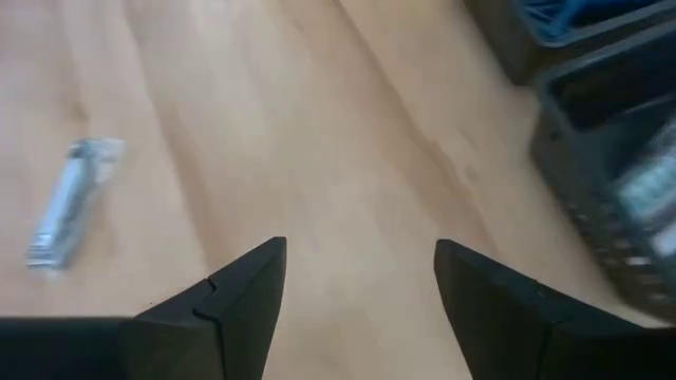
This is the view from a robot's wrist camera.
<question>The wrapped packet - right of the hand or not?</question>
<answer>no</answer>
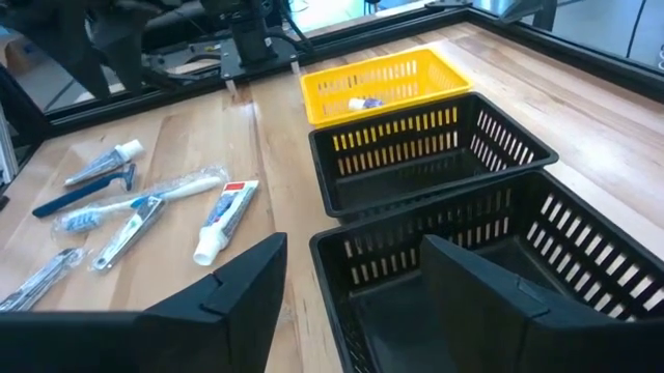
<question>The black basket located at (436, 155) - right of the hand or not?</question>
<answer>yes</answer>
